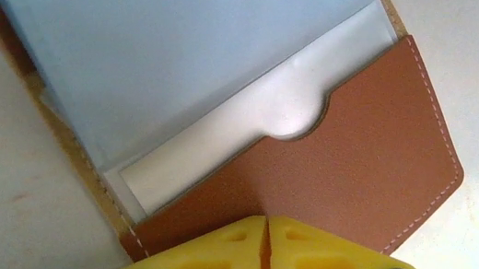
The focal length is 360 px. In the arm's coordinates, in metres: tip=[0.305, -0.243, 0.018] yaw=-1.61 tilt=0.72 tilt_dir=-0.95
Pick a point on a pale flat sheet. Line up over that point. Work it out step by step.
Pale flat sheet: pixel (231, 146)
Where the gripper would land: (255, 229)
Error right in the picture ≈ -0.006 m
Error up in the picture ≈ 0.023 m
Picture right, in the arm's axes = (cos(yaw), sin(yaw)) = (cos(-1.61), sin(-1.61)) = (-0.039, -0.999)
Picture up, in the arm's axes = (-sin(yaw), cos(yaw)) = (0.999, -0.039)
Move = error right × picture right + error up × picture up = -0.006 × (-0.039, -0.999) + 0.023 × (0.999, -0.039) = (0.023, 0.005) m
Target = tip + move = (0.305, -0.243) + (0.023, 0.005) = (0.328, -0.238) m
Length of the move = √(0.023² + 0.005²) = 0.024 m
Already lined up (within 0.02 m)? 0.024 ≥ 0.02, so no
